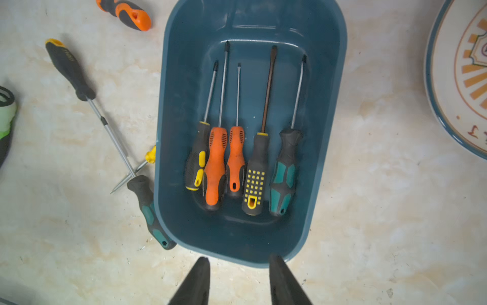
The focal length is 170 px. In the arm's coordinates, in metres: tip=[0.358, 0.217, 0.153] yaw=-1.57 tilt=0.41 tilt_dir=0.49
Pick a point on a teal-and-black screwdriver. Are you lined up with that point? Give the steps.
Teal-and-black screwdriver: pixel (283, 186)
Spot straight below the gripper: (259, 197)
Offset right in the image ≈ 0.027 m
Offset up in the image ≈ 0.014 m
Image right, in the arm's axes = (cos(yaw), sin(yaw)) = (cos(-1.57), sin(-1.57)) = (0.001, -1.000)
Image up, in the arm's axes = (-sin(yaw), cos(yaw)) = (1.000, 0.001)
Move = offset right · image right + offset up · image up = 0.027 · (0.001, -1.000) + 0.014 · (1.000, 0.001) = (0.014, -0.027) m
Target = tip + move = (0.358, 0.217) + (0.014, -0.027) = (0.372, 0.190) m
Distance to move = √(0.014² + (-0.027)²) = 0.030 m
Lined up (within 0.02 m)? 0.030 ≥ 0.02, so no
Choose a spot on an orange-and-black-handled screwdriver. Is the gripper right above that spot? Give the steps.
Orange-and-black-handled screwdriver: pixel (134, 17)
Spot straight below the gripper: (259, 197)
Offset right in the image ≈ -0.161 m
Offset up in the image ≈ 0.203 m
Image right, in the arm's axes = (cos(yaw), sin(yaw)) = (cos(-1.57), sin(-1.57)) = (0.001, -1.000)
Image up, in the arm's axes = (-sin(yaw), cos(yaw)) = (1.000, 0.001)
Move = offset right · image right + offset up · image up = -0.161 · (0.001, -1.000) + 0.203 · (1.000, 0.001) = (0.203, 0.161) m
Target = tip + move = (0.358, 0.217) + (0.203, 0.161) = (0.561, 0.378) m
Distance to move = √(0.203² + 0.161²) = 0.259 m
Lined up (within 0.02 m)? 0.259 ≥ 0.02, so no
